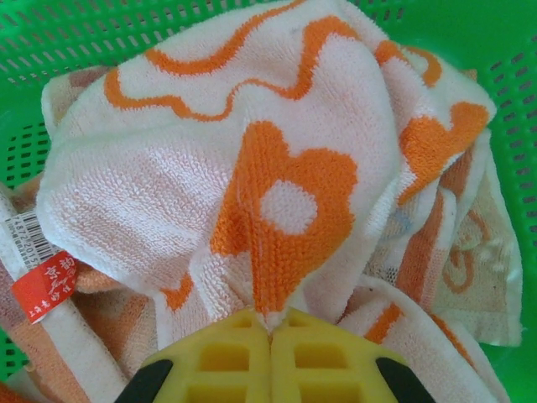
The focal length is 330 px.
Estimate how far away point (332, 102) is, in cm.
9.8
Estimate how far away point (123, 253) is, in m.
0.104
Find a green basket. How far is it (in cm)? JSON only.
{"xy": [504, 67], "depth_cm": 15.7}
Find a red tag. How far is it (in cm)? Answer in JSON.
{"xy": [43, 285], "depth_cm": 11.3}
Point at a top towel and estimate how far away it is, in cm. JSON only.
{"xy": [277, 193], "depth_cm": 8.5}
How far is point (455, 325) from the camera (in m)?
0.119
